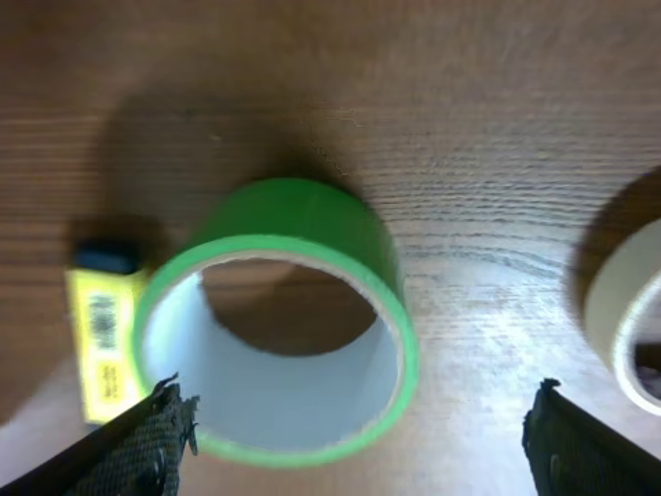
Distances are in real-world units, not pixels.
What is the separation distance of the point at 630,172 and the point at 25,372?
0.877ft

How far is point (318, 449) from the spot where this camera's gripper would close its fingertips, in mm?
71

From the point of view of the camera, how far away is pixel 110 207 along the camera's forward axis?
0.563 feet

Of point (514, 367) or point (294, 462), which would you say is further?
point (514, 367)

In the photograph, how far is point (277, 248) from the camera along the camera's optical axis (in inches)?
4.66

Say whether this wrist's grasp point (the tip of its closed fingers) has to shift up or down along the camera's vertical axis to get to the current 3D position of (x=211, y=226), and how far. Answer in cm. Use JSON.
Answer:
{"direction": "up", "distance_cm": 4.1}

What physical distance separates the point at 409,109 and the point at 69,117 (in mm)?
117

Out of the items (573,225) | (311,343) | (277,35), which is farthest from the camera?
(311,343)

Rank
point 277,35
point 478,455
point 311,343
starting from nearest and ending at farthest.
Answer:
point 277,35, point 311,343, point 478,455

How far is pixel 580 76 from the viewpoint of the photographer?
0.144 m

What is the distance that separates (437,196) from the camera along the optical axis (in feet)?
0.538

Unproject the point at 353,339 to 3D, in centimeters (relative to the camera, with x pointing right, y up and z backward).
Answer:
(1.0, -4.0, -19.4)

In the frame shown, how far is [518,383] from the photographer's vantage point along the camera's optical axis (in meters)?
0.203

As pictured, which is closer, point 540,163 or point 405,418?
point 540,163

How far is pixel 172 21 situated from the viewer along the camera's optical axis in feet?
0.469

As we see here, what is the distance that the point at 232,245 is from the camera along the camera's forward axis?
0.391 ft

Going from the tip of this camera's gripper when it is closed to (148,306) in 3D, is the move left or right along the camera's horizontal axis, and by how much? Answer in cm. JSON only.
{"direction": "left", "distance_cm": 5.7}

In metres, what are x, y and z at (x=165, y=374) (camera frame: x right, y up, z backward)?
(-0.053, -0.041, -0.148)

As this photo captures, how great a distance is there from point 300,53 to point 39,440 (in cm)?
22.5

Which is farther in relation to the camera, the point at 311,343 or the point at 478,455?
the point at 478,455

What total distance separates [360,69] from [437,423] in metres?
0.166

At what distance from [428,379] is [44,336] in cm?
17.0

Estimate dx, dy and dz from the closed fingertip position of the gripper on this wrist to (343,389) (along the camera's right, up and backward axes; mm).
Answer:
(0, -21, -80)

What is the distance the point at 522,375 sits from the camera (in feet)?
0.657

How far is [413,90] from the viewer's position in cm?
14.9

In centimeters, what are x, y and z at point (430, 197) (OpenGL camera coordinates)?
(3.7, 1.9, -16.4)

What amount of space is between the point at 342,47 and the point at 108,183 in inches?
3.83
